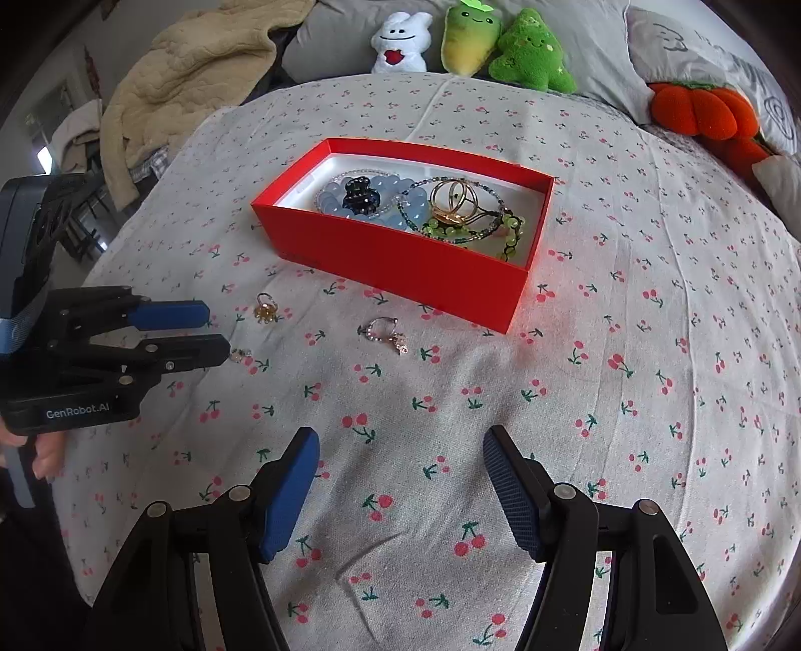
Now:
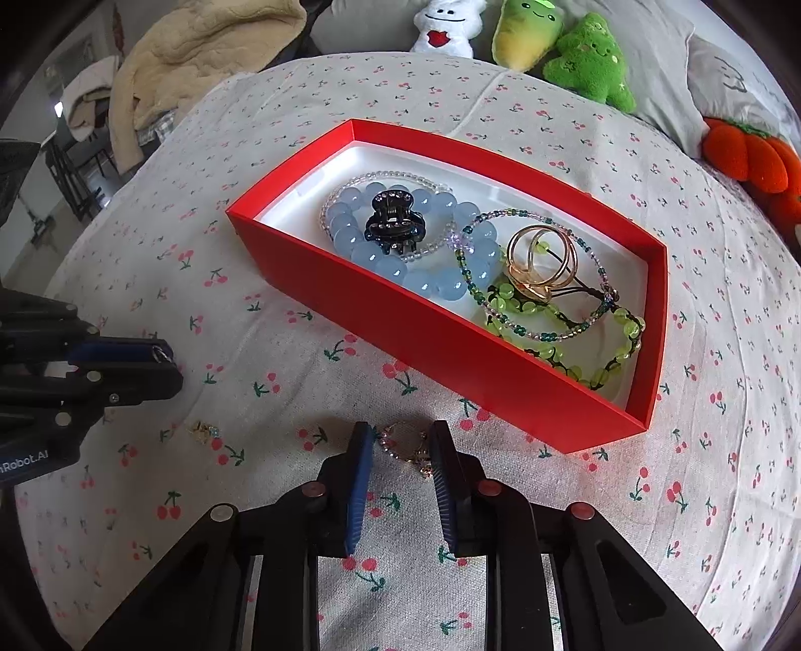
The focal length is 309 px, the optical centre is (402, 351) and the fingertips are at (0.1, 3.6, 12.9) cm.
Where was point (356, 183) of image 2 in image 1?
[335, 179]
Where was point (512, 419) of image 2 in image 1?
[458, 313]
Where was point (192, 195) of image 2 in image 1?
[209, 209]
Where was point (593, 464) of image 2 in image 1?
[530, 339]
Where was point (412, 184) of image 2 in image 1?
[372, 175]
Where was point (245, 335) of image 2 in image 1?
[266, 289]
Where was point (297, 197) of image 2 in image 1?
[296, 194]
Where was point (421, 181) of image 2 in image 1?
[378, 172]
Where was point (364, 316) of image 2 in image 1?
[348, 258]
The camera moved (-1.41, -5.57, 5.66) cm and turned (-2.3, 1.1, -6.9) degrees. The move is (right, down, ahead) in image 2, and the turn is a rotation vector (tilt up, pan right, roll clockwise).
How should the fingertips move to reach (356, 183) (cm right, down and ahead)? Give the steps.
Same point in image 1: (335, 179)
Lens distortion: too large to triangulate
Depth by eye ≈ 13.9 cm
Right of the camera ≈ -2.3 cm
Down from the camera ≈ -8.6 cm
From the fingertips = (right, down, depth) - fingertips = (-2.3, -8.6, 13.9) - (0.1, 3.6, 12.9) = (-2.4, -12.2, 1.0) cm
Would the fingertips close on that exact spot? no
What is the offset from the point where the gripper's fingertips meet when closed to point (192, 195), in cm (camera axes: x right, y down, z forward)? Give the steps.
Same point in image 1: (209, 209)
Lens distortion: too large to triangulate
Depth by eye ≈ 20.2 cm
Right of the camera ≈ -18.6 cm
Down from the camera ≈ -14.0 cm
From the fingertips = (right, down, depth) - fingertips = (-18.6, -14.0, 20.2) - (0.1, 3.6, 12.9) = (-18.7, -17.6, 7.3) cm
Would the fingertips close on that exact spot? no
